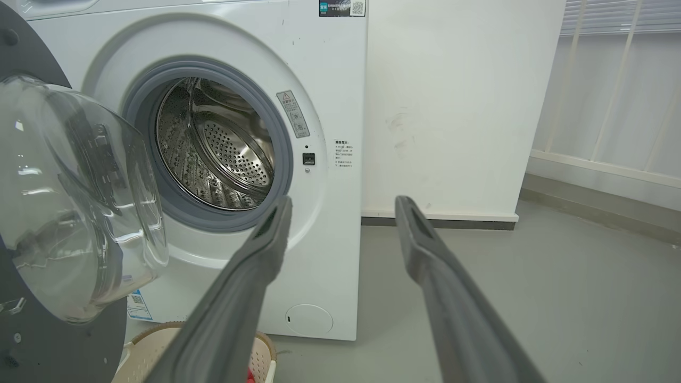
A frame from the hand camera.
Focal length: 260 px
Seen from the camera, point (x=531, y=247) lies at a depth of 102.2 cm.
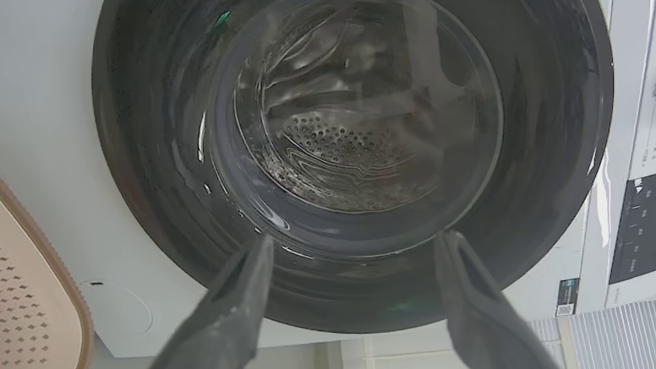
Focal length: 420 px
Seen from the camera, point (x=311, y=267) lies at a depth of 51.4 cm.
